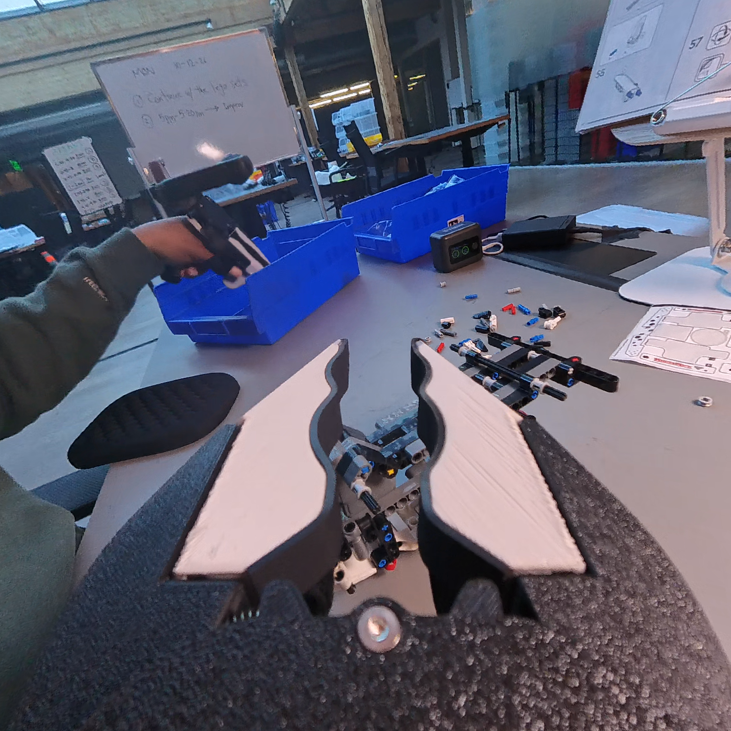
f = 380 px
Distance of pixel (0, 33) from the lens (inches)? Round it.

203 in

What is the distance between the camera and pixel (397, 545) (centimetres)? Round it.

21 cm

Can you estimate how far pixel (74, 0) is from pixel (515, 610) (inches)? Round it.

311 in

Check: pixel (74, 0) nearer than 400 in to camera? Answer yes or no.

yes

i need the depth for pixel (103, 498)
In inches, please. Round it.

14 in

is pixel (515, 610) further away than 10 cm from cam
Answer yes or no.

no

